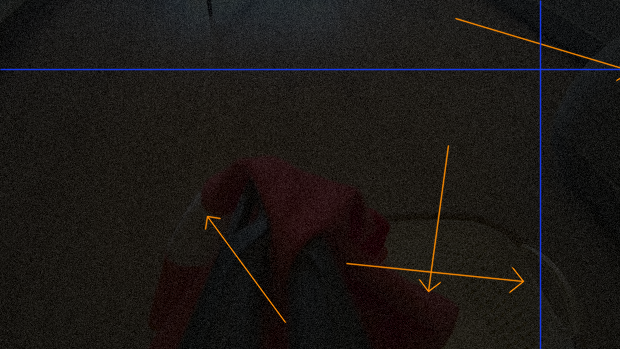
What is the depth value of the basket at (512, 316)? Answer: Approximately 49.8 cm.
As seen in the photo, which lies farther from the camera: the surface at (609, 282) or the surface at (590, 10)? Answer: The surface at (590, 10).
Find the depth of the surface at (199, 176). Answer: Approximately 72.9 cm.
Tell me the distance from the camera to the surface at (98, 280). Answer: Approximately 57.6 cm.
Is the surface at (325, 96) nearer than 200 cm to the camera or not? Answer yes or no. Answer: Yes.
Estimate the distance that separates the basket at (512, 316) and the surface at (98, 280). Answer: Approximately 63.8 cm.
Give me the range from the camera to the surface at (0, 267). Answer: Approximately 57.6 cm.
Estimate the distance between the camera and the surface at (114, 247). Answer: Approximately 61.5 cm.
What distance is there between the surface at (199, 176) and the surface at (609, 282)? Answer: Approximately 77.5 cm.
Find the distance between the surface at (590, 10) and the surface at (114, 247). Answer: Approximately 135.8 cm.
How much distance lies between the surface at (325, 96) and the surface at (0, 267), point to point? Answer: Approximately 78.8 cm.
